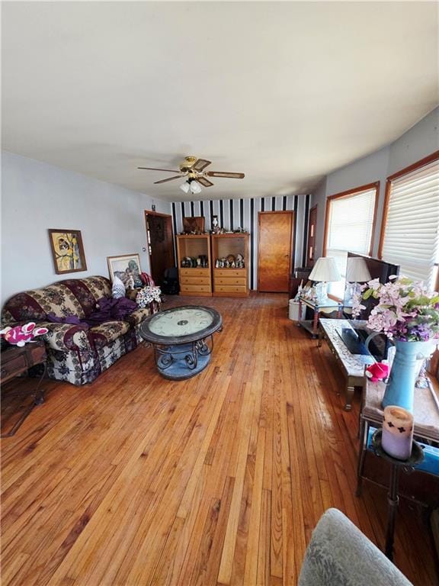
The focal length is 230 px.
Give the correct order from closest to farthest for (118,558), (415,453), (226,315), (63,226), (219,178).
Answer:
(415,453)
(118,558)
(63,226)
(219,178)
(226,315)

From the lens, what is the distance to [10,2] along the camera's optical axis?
2.94 feet

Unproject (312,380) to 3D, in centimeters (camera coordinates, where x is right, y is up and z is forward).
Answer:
(96, -91, 236)

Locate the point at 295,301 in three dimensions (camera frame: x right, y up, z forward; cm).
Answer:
(129, -14, 385)

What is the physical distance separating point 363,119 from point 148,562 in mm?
3183

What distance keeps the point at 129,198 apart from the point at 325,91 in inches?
151

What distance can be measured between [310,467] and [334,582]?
1.02 m

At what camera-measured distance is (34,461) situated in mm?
1554

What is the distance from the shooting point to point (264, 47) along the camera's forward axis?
1.14 meters

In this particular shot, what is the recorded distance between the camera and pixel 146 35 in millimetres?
1058

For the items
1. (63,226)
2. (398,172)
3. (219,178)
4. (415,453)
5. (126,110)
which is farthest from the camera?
(219,178)

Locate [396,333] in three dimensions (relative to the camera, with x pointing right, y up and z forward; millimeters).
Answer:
(867, -200, 1108)

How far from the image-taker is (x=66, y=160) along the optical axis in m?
2.73

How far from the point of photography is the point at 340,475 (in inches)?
55.7

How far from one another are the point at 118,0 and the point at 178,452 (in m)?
2.38

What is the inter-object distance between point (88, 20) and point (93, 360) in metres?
2.44

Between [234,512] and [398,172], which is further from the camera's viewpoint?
[398,172]

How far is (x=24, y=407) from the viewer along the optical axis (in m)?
2.04

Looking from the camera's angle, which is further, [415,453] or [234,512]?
[234,512]

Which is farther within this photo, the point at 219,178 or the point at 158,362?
the point at 219,178

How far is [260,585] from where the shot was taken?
0.98 meters

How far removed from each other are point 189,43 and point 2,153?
250cm

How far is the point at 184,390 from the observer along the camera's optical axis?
226 centimetres
